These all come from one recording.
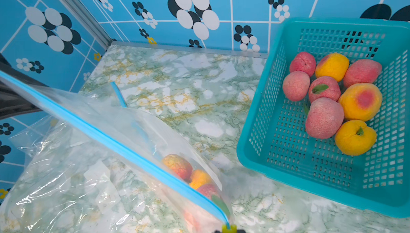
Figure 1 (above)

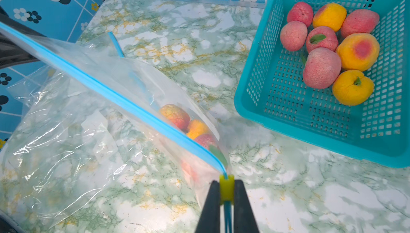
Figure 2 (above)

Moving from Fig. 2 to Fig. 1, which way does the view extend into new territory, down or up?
Up.

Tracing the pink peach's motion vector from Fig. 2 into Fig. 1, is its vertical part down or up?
Down.

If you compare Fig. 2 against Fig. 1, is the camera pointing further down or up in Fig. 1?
Up.

